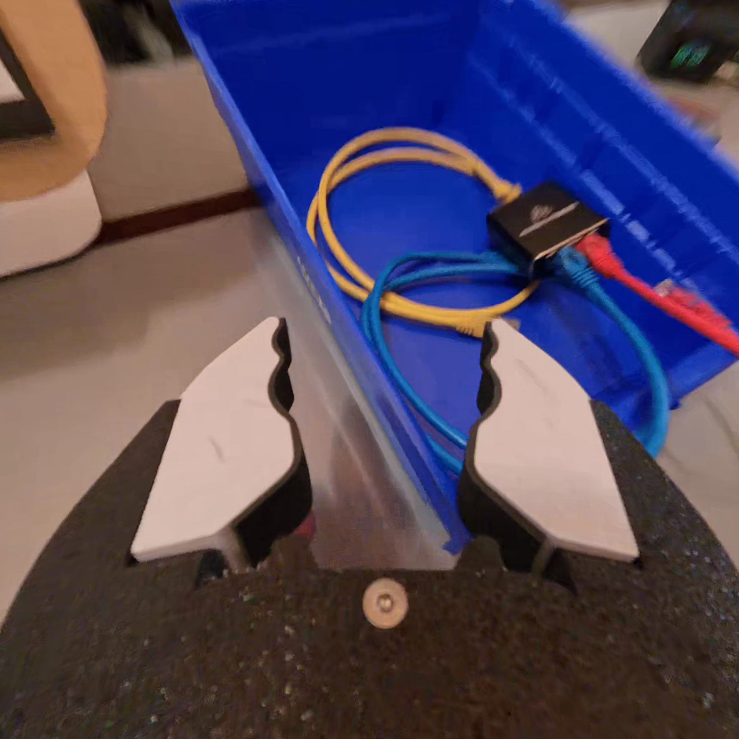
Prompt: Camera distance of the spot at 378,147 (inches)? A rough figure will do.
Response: About 12 in

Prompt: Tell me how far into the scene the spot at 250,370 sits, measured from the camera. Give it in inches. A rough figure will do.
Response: About 4 in

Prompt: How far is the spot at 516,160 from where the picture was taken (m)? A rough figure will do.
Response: About 0.27 m

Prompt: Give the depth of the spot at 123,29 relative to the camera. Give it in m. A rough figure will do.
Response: About 1.35 m

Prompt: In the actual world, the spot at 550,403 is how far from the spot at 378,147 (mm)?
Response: About 286 mm

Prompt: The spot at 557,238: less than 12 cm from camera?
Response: Nope

